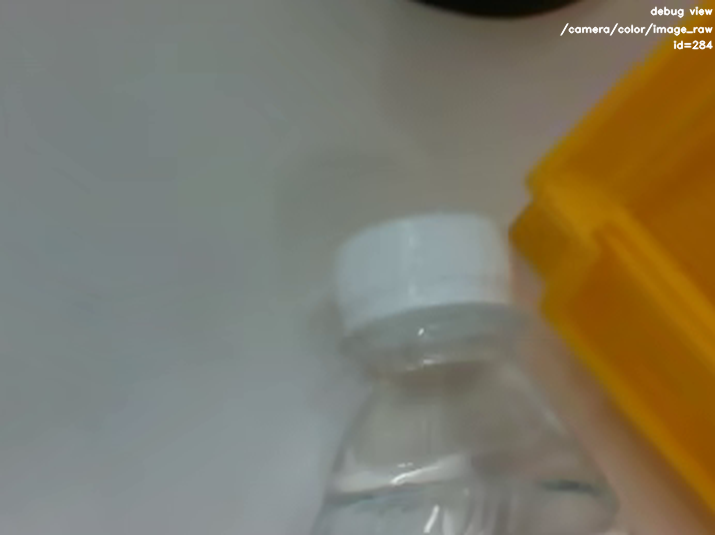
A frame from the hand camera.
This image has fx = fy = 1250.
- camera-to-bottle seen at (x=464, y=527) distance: 21.3 cm
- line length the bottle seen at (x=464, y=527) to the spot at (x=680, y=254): 9.0 cm
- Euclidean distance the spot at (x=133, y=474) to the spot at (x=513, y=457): 7.3 cm
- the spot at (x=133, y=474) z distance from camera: 24.0 cm
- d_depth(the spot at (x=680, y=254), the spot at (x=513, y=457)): 4.9 cm
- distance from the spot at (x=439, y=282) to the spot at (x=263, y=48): 8.2 cm
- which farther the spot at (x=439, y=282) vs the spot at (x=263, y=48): The spot at (x=263, y=48)
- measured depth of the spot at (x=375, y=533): 22.3 cm
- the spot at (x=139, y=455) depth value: 24.1 cm
